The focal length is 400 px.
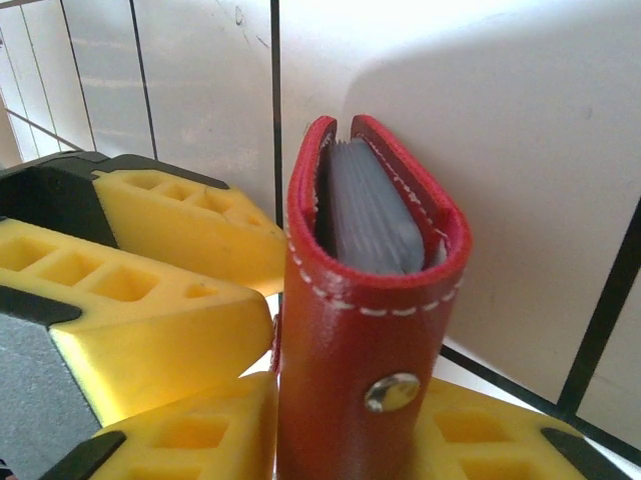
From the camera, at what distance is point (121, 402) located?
0.07 m

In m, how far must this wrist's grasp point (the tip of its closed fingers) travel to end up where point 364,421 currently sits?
0.05

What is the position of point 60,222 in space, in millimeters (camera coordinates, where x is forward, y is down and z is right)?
(122, -7, -81)

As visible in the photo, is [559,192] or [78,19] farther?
[78,19]

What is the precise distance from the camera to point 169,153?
192mm

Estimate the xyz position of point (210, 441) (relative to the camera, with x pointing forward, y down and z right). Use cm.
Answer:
(6.9, 3.5, -1.9)

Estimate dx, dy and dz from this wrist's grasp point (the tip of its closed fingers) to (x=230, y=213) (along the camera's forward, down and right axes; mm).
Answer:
(22, -43, -28)

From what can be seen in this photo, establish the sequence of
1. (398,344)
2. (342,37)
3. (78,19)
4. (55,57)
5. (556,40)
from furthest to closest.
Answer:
1. (55,57)
2. (78,19)
3. (342,37)
4. (556,40)
5. (398,344)

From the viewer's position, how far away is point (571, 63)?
68mm

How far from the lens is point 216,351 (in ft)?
0.27

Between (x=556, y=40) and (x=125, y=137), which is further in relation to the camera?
(x=125, y=137)

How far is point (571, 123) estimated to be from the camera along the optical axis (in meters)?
0.07

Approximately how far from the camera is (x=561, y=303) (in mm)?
82

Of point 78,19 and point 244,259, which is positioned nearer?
point 244,259

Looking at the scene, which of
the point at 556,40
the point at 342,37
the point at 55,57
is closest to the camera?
the point at 556,40

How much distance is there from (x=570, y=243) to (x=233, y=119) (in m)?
0.12

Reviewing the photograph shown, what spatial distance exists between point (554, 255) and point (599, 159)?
0.067ft

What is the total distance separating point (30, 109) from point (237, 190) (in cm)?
37.4

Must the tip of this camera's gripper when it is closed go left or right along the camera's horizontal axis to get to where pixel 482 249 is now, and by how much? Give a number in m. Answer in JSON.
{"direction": "right", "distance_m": 0.035}

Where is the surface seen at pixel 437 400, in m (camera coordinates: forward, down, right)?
(0.072, 0.029, 0.022)

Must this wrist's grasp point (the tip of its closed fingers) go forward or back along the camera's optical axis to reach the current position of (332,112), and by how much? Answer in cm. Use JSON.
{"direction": "forward", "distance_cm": 1.7}

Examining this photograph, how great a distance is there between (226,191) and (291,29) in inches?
2.04

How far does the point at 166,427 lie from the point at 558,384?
0.08 m

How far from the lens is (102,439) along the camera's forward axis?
62 millimetres

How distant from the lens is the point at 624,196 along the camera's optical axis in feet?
0.23

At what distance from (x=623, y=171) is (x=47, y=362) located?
0.349 feet

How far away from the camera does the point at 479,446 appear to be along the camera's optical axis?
5.8 centimetres
